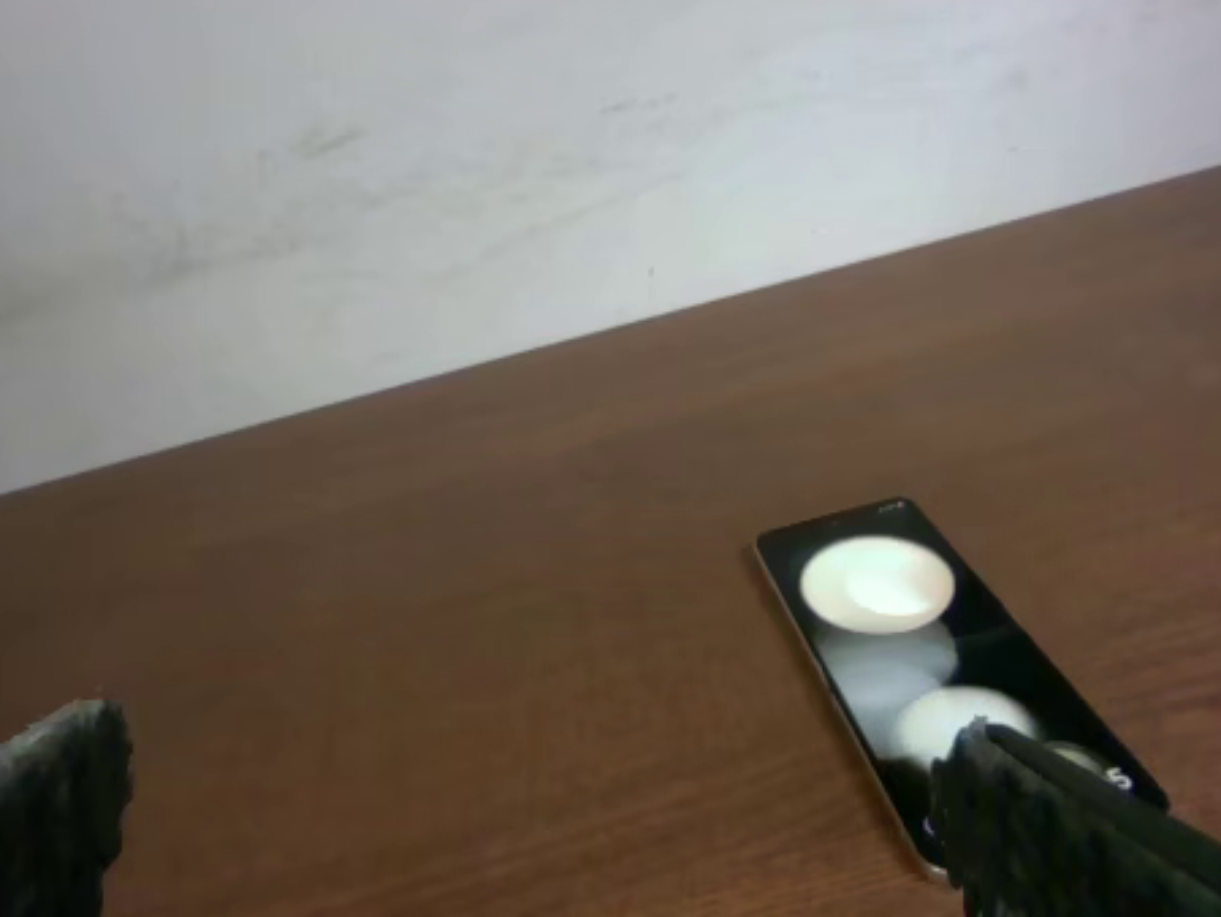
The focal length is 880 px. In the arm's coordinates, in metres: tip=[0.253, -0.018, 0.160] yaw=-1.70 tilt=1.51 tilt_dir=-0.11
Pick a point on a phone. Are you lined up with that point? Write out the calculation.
Phone: pixel (926, 657)
Spot straight below the gripper: below the image
Gap right in the image ~ 0.093 m
Gap up in the image ~ 0.167 m
Image right, in the arm's axes = (cos(yaw), sin(yaw)) = (cos(-1.70), sin(-1.70)) = (-0.129, -0.992)
Image up, in the arm's axes = (-sin(yaw), cos(yaw)) = (0.992, -0.129)
Move = gap right * image right + gap up * image up = 0.093 * (-0.129, -0.992) + 0.167 * (0.992, -0.129) = (0.154, -0.114) m
New position = tip + move = (0.253, -0.018) + (0.154, -0.114) = (0.407, -0.132) m
Distance to move = sqrt(0.154**2 + (-0.114)**2) = 0.192 m
Lined up (within 0.02 m)? 0.192 >= 0.02, so no
